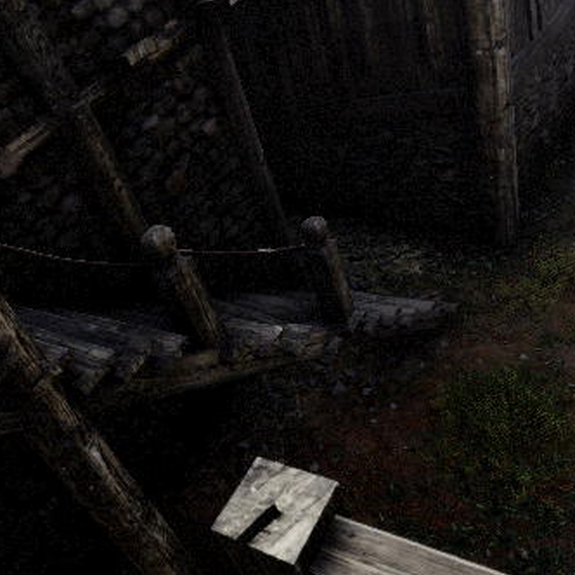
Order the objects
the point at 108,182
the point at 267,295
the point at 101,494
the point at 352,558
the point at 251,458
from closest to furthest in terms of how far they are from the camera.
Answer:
1. the point at 352,558
2. the point at 101,494
3. the point at 108,182
4. the point at 251,458
5. the point at 267,295

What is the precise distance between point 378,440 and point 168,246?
4638 millimetres

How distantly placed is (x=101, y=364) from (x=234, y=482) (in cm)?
430

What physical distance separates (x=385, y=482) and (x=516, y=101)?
673 cm

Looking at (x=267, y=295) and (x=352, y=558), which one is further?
(x=267, y=295)

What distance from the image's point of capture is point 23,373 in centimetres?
321

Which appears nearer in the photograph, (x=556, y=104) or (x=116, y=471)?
(x=116, y=471)

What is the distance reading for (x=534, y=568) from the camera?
5949 mm

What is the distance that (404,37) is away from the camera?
9.26 meters

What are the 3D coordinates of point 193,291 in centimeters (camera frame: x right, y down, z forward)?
(-80, 5, 451)

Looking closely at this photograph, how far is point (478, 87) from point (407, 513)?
6.14 metres

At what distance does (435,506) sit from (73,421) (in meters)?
4.83

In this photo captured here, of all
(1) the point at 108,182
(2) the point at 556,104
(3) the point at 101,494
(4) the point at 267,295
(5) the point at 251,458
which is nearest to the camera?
(3) the point at 101,494

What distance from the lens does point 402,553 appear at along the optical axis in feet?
5.02

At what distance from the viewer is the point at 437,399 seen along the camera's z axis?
25.8 feet

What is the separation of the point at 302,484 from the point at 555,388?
277 inches

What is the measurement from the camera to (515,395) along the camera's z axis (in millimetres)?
7688

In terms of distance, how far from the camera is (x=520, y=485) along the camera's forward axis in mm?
6796

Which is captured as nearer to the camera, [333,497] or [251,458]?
[333,497]

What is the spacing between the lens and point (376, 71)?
980 cm

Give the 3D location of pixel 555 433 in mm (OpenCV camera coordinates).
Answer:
(3139, 1829, 7276)

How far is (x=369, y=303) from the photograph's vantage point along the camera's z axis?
7.79 metres

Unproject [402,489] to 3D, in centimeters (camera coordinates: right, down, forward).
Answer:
(135, 251, 694)
